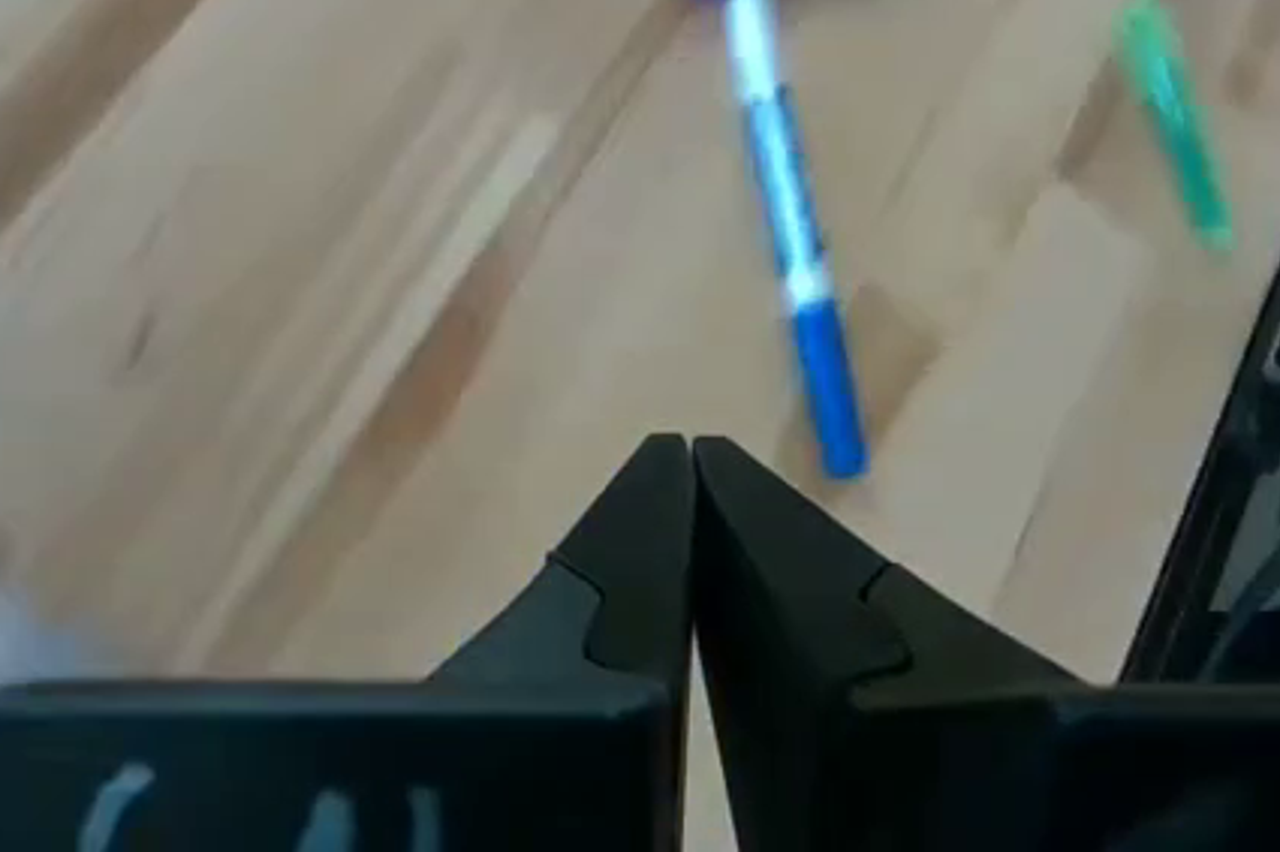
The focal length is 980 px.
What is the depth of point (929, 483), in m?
0.28
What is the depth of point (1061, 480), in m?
0.29
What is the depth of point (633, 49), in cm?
26.6
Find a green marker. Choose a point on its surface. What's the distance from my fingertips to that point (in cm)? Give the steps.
Where the fingertips would meet: at (703, 490), depth ≈ 11.0 cm
Green marker: at (1152, 40), depth ≈ 32.8 cm
Ahead = object depth - fingertip depth = 32.8 - 11.0 = 21.8 cm
Right of the fingertips ≈ 17.3 cm
Down from the fingertips ≈ -11.4 cm
Straight-line distance = sqrt(ahead^2 + right^2 + down^2) = sqrt(21.8^2 + 17.3^2 + (-11.4)^2) = 30.1 cm
